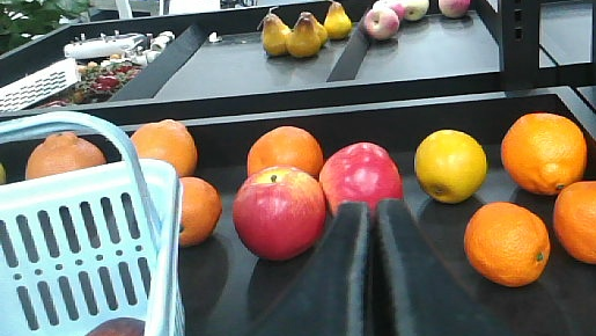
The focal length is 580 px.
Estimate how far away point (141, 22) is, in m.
1.540
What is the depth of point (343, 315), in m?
0.077
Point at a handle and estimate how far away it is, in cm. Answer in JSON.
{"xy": [39, 124], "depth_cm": 35.1}
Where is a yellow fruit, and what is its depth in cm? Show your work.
Location: (451, 165)
Edge pixels: (414, 166), (486, 166)
Size in pixels = 486 - 414 = 72 px
Actual size: about 8.1 cm
Distance = focal length * actual size / size in pixels = 580 * 8.1 / 72 = 65.2 cm
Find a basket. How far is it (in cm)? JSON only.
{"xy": [88, 234], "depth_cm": 51.5}
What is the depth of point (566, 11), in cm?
137.8
